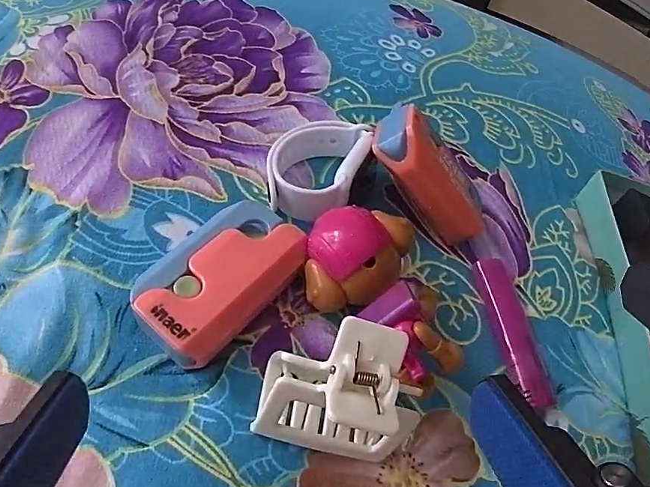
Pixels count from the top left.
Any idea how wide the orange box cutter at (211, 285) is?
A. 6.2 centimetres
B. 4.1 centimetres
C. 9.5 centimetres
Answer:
B
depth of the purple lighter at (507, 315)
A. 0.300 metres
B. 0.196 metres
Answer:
B
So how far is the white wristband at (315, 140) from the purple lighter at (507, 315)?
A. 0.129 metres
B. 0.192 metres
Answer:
A
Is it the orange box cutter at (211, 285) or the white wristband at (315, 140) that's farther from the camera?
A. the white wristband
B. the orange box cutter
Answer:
A
